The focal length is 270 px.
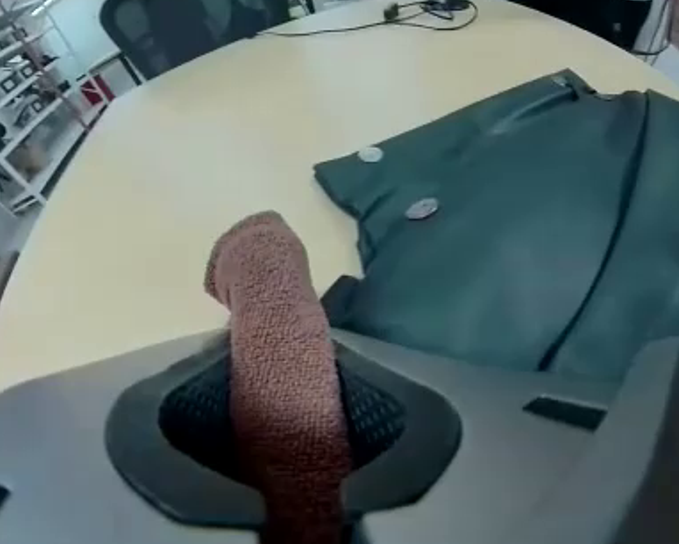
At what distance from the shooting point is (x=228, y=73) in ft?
1.19

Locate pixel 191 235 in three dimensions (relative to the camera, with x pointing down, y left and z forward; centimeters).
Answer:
(-2.6, 12.4, 20.3)

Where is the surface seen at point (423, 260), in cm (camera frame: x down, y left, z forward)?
(-0.4, -3.8, 12.5)

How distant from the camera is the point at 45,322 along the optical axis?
177mm

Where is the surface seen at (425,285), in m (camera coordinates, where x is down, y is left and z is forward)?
(0.006, -0.037, 0.119)

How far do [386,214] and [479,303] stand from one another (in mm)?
75

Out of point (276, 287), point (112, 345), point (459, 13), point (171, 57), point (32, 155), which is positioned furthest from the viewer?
point (32, 155)

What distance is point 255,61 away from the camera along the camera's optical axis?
371mm

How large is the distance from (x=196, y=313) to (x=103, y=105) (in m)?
4.05

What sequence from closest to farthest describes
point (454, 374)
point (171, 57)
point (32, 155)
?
point (454, 374) → point (171, 57) → point (32, 155)

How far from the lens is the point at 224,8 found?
16.86 inches

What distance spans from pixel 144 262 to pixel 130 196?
0.12 meters

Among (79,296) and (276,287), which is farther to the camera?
(79,296)

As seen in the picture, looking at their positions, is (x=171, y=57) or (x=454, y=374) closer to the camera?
(x=454, y=374)

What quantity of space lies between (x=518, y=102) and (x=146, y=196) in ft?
1.26

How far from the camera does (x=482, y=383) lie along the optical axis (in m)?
0.07

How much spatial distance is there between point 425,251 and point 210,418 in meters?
0.11

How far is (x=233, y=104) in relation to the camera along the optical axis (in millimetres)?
301

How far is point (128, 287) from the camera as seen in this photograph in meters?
0.19

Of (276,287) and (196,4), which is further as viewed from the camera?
(196,4)

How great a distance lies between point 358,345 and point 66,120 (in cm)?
406.1

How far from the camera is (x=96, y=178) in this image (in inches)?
10.92

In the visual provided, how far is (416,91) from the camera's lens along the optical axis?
249 millimetres
